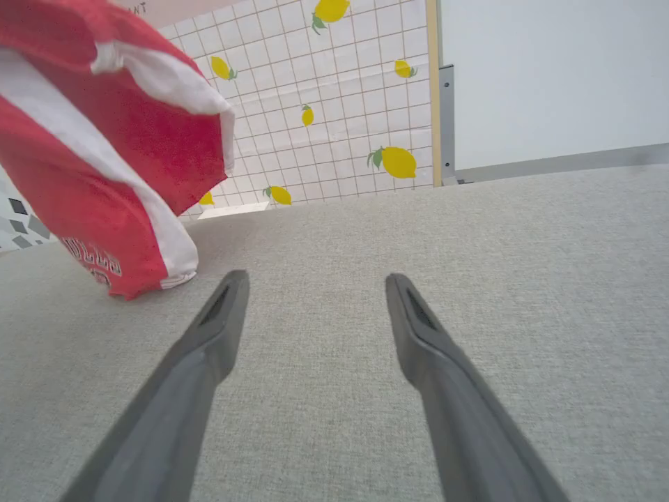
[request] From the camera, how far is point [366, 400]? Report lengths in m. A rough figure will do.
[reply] 0.20 meters.
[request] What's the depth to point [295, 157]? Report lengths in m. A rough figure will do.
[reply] 0.89 meters.
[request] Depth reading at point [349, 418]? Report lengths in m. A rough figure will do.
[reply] 0.19 meters.
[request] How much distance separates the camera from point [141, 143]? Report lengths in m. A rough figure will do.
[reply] 0.28 meters.
